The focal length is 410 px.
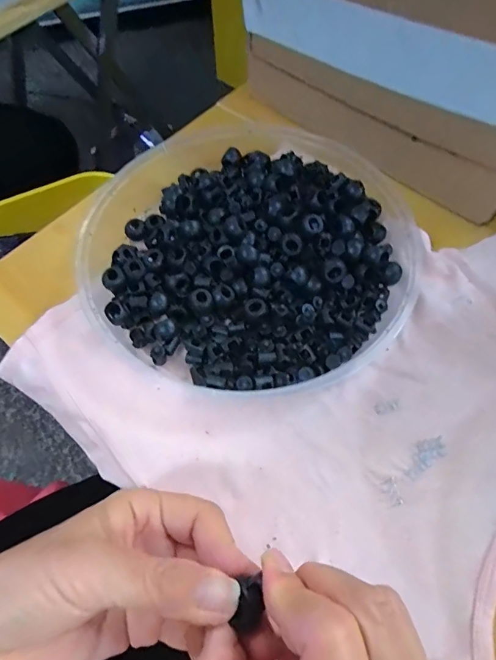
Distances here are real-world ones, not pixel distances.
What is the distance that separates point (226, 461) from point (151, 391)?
0.229 ft

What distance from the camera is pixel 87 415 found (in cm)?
27.2

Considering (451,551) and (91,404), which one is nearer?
(451,551)

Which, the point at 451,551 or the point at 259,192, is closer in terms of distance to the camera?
the point at 451,551

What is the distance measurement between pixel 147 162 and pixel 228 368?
189mm

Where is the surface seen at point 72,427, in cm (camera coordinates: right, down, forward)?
(-11.6, 6.5, 26.9)

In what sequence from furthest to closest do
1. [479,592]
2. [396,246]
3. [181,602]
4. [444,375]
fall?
[396,246], [444,375], [479,592], [181,602]

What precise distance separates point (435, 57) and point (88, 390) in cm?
33.0

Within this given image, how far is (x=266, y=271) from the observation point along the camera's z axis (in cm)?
29.0

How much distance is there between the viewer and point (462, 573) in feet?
0.726

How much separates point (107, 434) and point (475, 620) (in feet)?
0.762

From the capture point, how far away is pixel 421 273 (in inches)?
11.90

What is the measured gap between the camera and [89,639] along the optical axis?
177mm

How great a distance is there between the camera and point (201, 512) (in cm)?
19.3

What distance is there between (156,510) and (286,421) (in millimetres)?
98

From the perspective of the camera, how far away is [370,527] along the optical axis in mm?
233

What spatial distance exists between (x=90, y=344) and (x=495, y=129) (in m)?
0.320

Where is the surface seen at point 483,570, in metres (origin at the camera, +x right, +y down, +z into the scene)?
(0.129, 0.132, 0.222)

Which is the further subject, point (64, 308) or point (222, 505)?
point (64, 308)

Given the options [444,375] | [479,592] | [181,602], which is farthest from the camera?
[444,375]

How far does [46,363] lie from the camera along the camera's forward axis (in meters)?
0.283

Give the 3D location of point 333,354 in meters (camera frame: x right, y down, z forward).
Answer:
(0.055, 0.016, 0.263)

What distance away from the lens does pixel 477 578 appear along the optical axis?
220 millimetres
